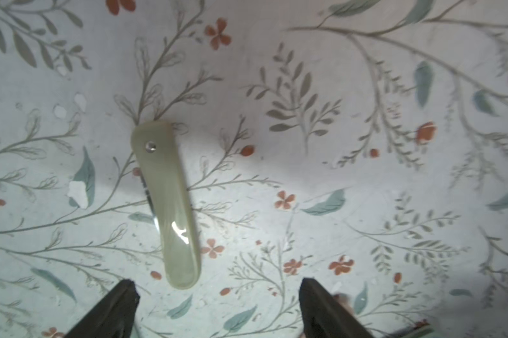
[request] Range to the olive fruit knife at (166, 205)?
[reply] I'd say 128 mm.
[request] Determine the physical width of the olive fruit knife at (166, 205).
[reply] Best guess: 24 mm.
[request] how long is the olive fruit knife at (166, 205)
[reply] It measures roughly 106 mm.
